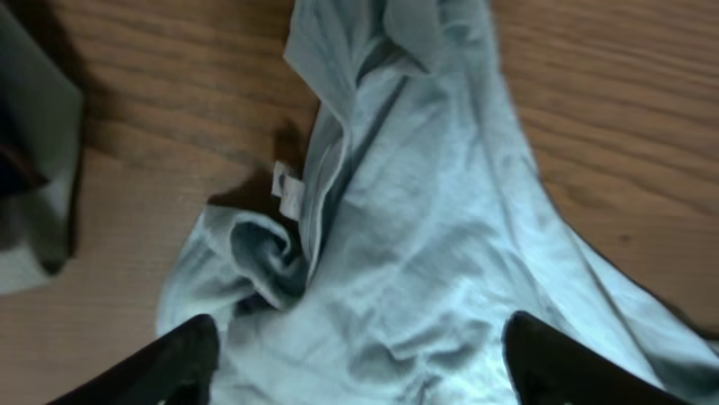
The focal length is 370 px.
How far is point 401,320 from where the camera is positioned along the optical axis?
19.5 centimetres

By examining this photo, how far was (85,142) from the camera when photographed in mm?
170

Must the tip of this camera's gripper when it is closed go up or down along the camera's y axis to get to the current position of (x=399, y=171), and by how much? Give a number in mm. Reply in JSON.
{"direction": "up", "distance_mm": 50}

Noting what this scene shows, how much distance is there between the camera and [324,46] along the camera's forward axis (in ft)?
0.571

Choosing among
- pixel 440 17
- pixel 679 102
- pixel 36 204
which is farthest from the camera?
pixel 679 102

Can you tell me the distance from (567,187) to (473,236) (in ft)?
0.224

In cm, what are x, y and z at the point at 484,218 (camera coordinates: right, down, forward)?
(6.7, 0.8, 20.1)

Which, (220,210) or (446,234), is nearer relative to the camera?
(220,210)

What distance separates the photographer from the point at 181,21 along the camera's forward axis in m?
0.167

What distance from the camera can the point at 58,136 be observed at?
15.2 cm

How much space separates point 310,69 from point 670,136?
21.6 centimetres

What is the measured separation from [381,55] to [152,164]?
0.124 metres

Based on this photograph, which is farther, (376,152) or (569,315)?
(569,315)

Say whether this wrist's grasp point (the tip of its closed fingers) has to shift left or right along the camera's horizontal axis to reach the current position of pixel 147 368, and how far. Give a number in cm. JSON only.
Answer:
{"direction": "left", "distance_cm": 3.8}

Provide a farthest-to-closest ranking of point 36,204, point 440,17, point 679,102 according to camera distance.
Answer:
point 679,102 > point 440,17 > point 36,204

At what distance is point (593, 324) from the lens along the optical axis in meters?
0.219

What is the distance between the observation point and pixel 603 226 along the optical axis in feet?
0.733

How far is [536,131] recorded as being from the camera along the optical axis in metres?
0.204

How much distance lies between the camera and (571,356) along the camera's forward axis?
0.069 meters

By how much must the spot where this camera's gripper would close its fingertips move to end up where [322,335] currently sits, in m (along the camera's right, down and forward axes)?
(-0.018, 0.030, 0.080)

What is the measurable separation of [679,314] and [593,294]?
8.6 centimetres

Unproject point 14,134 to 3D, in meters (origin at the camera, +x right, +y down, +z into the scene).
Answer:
(-0.124, -0.025, 0.129)

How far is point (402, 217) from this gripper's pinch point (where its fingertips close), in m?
0.097

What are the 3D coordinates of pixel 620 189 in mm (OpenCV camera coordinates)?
(157, -8, 220)

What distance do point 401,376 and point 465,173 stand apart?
0.114 m

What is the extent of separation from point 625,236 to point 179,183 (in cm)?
26.2

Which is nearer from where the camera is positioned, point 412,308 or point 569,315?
point 412,308
